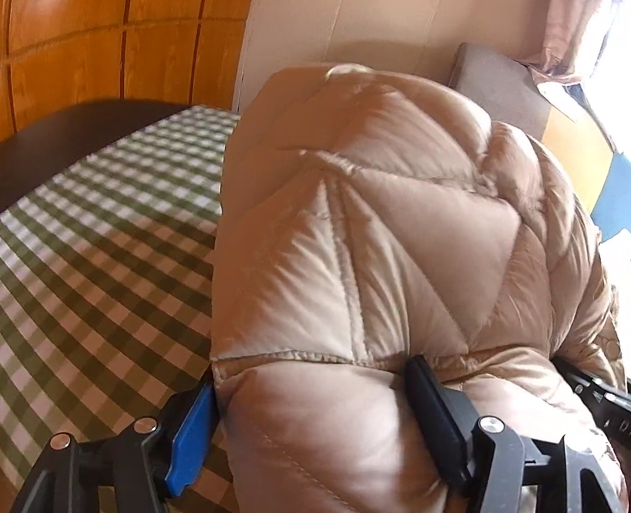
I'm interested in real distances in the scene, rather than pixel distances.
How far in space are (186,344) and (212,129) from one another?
1.128 ft

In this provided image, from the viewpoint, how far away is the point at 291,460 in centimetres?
7.3

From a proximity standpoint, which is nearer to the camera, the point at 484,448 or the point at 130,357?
the point at 484,448

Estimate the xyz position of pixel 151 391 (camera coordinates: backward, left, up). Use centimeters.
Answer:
(-15.0, 9.3, -7.4)

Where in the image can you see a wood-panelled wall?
(84, 44)

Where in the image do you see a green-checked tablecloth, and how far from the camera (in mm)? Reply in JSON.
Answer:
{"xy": [84, 275], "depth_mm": 193}

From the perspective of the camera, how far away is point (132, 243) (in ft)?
0.74

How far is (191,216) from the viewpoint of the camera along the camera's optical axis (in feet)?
0.87

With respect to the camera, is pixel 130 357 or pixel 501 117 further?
pixel 501 117

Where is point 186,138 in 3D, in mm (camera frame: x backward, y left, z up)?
(-382, 173, 162)

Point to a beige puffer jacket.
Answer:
[367,249]

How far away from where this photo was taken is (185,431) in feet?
0.23

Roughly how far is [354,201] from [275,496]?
0.323 feet

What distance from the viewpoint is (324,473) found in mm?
69

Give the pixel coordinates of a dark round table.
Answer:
[7,172]

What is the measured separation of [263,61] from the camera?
1198 millimetres

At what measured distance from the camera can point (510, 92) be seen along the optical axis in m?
0.82

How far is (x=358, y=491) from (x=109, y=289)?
20.6 cm

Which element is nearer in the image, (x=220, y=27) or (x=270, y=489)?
(x=270, y=489)

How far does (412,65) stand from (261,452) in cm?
135.4

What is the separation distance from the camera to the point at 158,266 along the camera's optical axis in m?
0.22
